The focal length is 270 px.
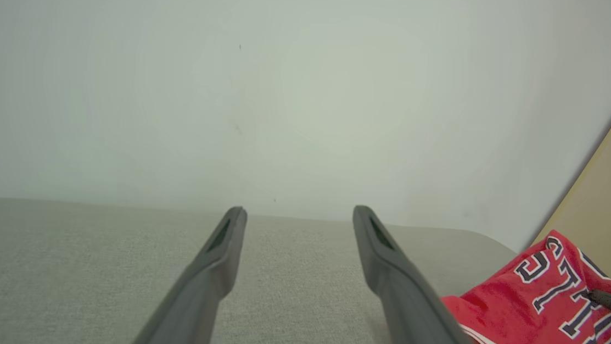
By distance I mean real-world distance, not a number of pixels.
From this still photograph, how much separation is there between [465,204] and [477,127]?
0.944ft

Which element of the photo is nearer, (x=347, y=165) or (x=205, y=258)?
(x=205, y=258)

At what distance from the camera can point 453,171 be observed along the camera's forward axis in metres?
0.877

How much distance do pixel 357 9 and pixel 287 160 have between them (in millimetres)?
363

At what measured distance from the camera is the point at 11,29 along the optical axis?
15.12 inches

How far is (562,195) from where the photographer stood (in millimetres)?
1139

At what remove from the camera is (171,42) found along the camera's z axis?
476 millimetres

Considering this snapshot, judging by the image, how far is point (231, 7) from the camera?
0.491 metres

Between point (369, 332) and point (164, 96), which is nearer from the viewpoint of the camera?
point (369, 332)

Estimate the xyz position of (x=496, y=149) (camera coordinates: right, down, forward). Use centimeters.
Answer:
(62.3, -7.4, 89.7)

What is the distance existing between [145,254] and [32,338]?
4.19 inches

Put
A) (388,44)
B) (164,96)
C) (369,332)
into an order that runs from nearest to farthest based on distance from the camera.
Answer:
1. (369,332)
2. (164,96)
3. (388,44)

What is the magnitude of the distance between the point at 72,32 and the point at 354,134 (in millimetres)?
600

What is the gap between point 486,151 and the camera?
2.914 feet

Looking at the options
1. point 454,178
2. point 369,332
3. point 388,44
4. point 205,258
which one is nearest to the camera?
point 205,258

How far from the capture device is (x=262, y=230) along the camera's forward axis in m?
0.360

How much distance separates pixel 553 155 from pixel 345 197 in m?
0.856

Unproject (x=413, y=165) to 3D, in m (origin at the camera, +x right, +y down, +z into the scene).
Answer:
(0.315, -0.017, 0.808)

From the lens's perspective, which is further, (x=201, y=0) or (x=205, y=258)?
(x=201, y=0)

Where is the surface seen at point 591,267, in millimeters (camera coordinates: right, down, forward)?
(276, 92, 257)

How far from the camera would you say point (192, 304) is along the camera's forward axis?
63 mm

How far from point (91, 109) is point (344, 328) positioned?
55.0cm

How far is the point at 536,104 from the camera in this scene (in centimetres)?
87.0
